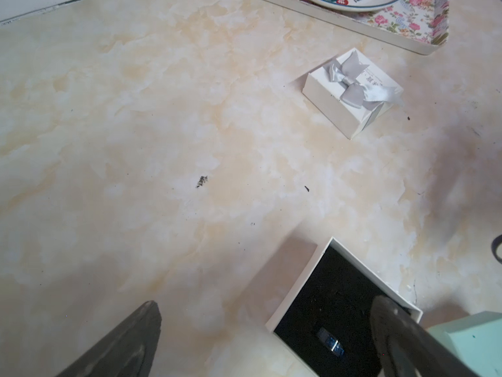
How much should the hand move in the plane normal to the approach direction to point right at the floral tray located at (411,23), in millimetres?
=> right by 214, up by 143
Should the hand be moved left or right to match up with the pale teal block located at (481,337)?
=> right
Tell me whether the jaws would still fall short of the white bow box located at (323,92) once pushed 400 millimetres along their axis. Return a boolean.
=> False
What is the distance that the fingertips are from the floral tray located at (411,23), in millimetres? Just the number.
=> 414
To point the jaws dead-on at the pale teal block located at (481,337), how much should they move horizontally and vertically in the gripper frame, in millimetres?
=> right by 144, down by 61
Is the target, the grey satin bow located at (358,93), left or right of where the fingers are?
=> right
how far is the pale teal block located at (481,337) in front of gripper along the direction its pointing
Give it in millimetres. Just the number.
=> 26
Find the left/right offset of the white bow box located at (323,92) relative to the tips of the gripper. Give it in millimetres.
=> right by 63
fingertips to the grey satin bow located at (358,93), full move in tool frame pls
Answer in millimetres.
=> right by 96, up by 67, forward by 178
